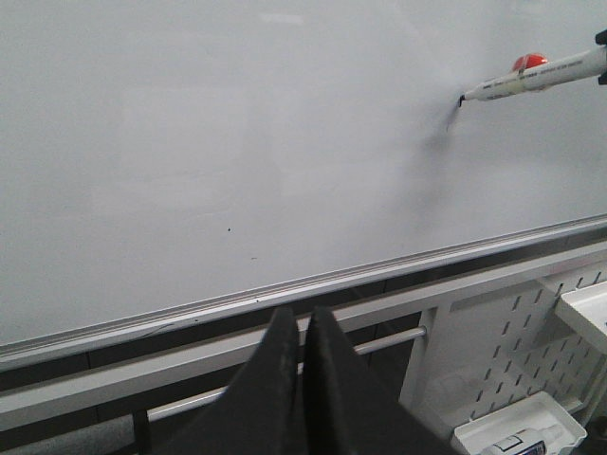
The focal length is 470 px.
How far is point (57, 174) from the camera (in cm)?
26.7
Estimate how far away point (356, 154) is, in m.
0.353
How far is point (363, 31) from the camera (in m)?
0.308
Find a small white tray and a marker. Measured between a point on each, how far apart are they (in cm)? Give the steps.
Small white tray: at (538, 411), depth ~ 72.6 cm
Marker: at (534, 73), depth ~ 29.9 cm
Offset in the image plane ~ 45.2 cm
Depth offset = 72.6 - 29.9 = 42.7 cm
Total distance = sqrt(offset in the image plane**2 + depth offset**2) = sqrt(45.2**2 + 42.7**2) = 62.2 cm
